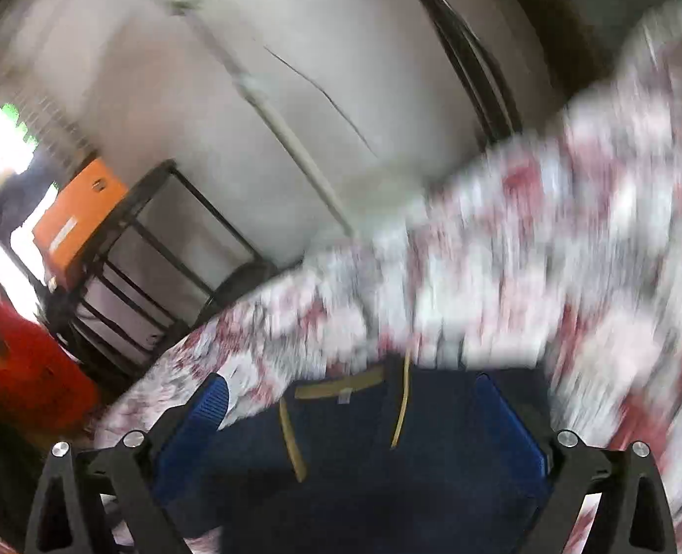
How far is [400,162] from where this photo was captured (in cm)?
71.2

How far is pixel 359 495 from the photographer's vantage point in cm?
21.0

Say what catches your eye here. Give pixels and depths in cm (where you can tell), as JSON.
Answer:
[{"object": "orange box", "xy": [79, 211]}, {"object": "floral cloth", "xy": [572, 260], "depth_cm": 21.5}, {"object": "black metal rack", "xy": [153, 270], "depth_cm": 94.3}]

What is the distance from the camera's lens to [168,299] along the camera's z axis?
1015 millimetres

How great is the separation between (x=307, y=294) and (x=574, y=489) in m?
0.381

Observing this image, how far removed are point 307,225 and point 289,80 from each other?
0.413 metres

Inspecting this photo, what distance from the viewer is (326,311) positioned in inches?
14.49

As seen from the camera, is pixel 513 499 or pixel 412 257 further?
pixel 412 257

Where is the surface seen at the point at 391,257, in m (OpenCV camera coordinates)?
(0.058, -0.022, 0.345)

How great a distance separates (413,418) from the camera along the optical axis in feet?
0.752

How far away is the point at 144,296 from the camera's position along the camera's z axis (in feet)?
3.109

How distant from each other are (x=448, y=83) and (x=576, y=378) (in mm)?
675

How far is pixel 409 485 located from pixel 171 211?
0.921 metres

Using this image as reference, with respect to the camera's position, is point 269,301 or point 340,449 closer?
point 340,449

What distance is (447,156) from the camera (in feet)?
2.285

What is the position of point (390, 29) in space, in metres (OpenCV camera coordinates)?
(0.104, -0.557, 0.508)

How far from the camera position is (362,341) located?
0.316 meters

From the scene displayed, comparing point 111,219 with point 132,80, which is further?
point 132,80
